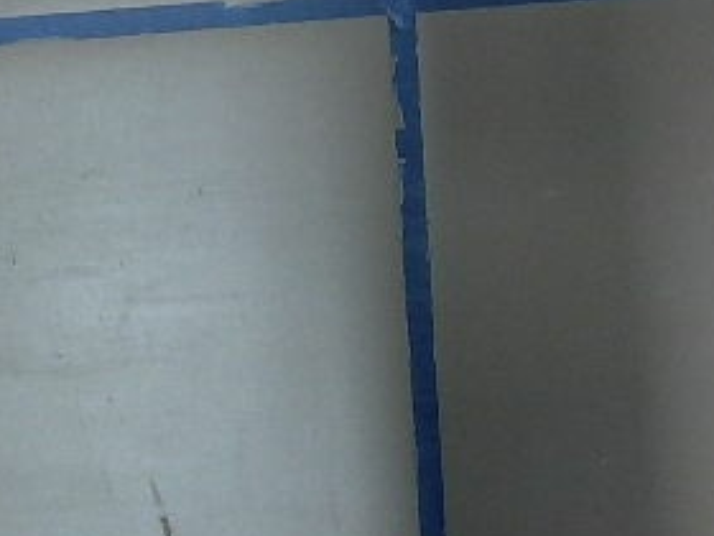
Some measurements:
pixel [179, 496] observed depth (inches) = 18.2
depth to pixel [223, 483] (inches) = 18.1
depth to pixel [710, 445] (inches) = 18.1
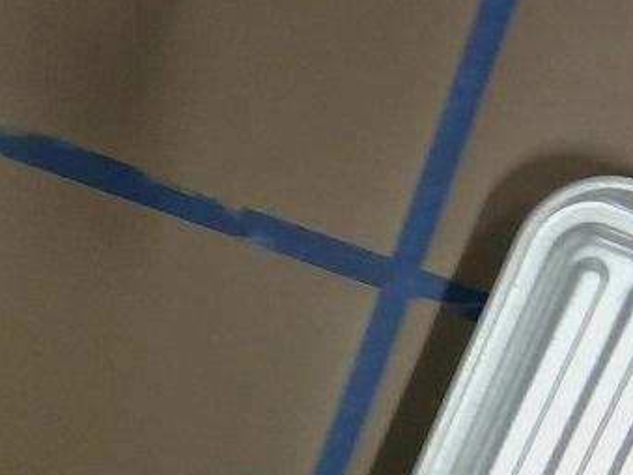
pixel [254, 25] observed depth (inches) = 9.7
depth to pixel [626, 64] (inches) = 9.9
depth to pixel [600, 45] (inches) = 9.9
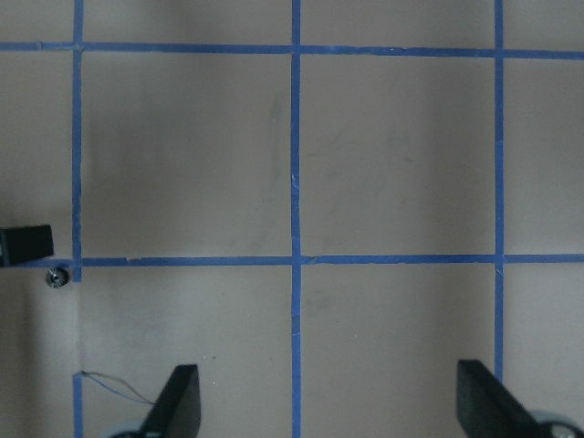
pixel [377, 338] observed depth (inches) = 19.4
depth to pixel [563, 256] (inches) = 19.7
depth to pixel [343, 204] (inches) = 19.1
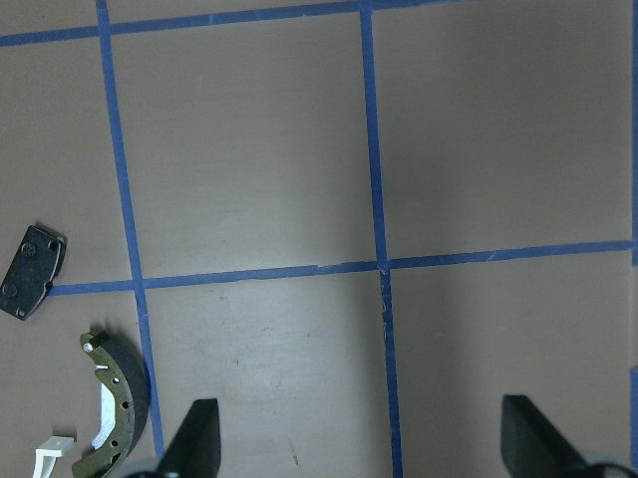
pixel [105, 72] observed depth (inches) = 16.7
depth to pixel [62, 108] (inches) = 16.9
depth to pixel [565, 220] (inches) = 17.2
